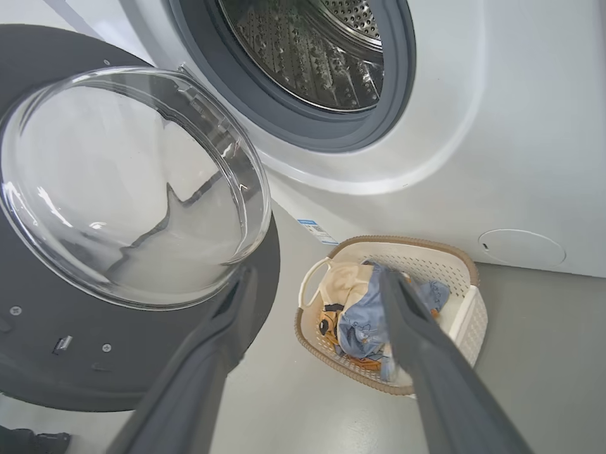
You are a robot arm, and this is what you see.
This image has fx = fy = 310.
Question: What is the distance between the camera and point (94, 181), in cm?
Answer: 28.4 cm

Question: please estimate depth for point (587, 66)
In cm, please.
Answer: 19.3 cm

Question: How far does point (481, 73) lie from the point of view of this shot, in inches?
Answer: 9.5 in

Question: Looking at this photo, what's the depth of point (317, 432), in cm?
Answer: 52.9 cm

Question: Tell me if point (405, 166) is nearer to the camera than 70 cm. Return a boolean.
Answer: True

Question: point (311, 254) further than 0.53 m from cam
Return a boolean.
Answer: True

